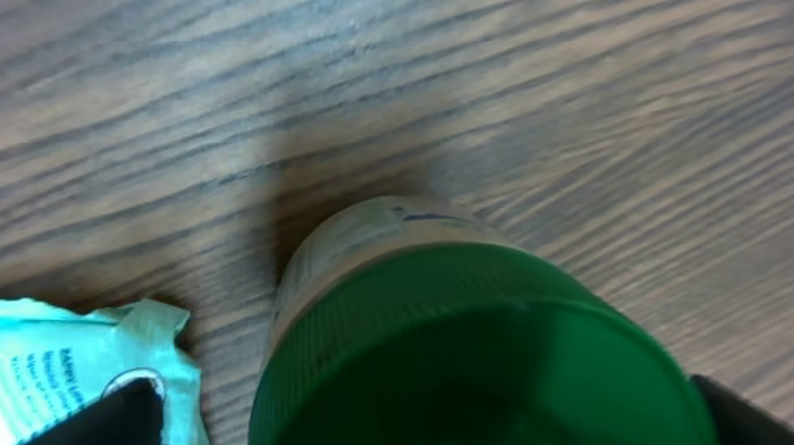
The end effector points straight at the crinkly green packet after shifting 0.08 m to the left and 0.00 m up.
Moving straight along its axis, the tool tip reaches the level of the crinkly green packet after 0.01 m.
